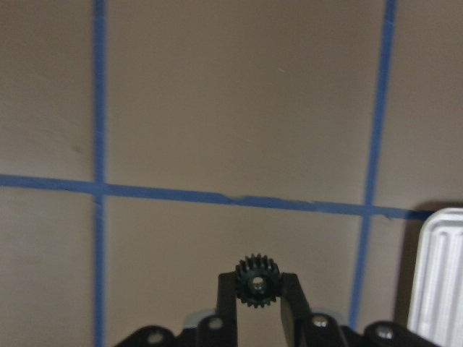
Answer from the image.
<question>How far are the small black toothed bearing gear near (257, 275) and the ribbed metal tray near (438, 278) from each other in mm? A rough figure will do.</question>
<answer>~268 millimeters</answer>
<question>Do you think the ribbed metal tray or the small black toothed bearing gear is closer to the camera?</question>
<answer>The small black toothed bearing gear</answer>
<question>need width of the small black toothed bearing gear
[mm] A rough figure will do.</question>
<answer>~21 millimeters</answer>
